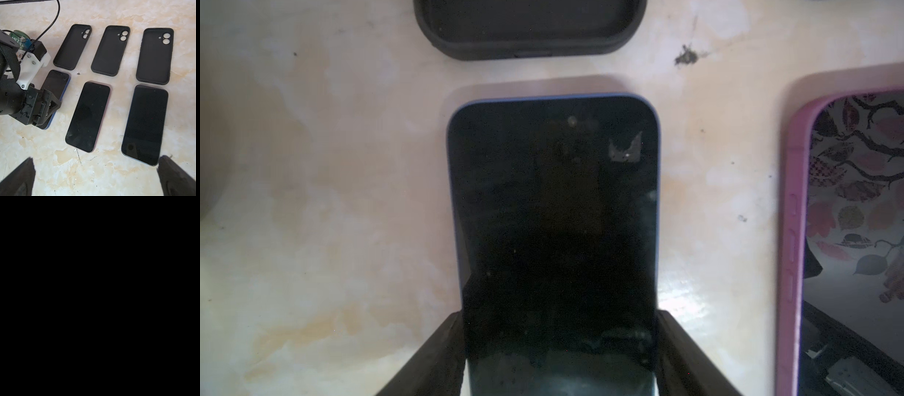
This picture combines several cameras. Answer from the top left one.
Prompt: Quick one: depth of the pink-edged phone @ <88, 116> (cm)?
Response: 31.0

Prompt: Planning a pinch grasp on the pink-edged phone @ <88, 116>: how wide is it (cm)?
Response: 6.9

